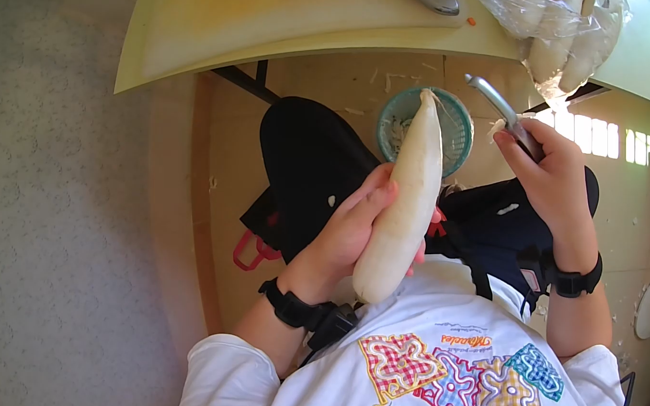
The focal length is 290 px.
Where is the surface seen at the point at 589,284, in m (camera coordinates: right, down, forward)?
(0.272, 0.084, 0.203)

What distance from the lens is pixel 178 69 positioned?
1.104 feet

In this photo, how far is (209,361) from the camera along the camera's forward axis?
249mm

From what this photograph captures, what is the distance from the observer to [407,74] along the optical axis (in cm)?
96.5

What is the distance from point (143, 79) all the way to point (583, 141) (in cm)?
140.7

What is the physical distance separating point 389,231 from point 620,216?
4.637 feet

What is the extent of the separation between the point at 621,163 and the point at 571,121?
1.239 ft

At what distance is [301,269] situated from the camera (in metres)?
0.307

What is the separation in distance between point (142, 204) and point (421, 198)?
33.95 inches

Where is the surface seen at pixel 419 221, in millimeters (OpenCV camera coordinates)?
(86, 17, 260)

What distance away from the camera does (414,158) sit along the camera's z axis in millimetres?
260

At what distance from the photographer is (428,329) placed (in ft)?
0.881

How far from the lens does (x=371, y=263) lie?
10.86 inches

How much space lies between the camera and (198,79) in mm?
1020

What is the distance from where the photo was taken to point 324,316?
1.044 feet

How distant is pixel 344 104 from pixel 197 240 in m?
0.758

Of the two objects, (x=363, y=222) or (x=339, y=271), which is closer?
(x=363, y=222)

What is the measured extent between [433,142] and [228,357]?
29.4 cm

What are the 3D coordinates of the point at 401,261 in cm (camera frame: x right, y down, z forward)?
(7.1, 5.5, 26.6)
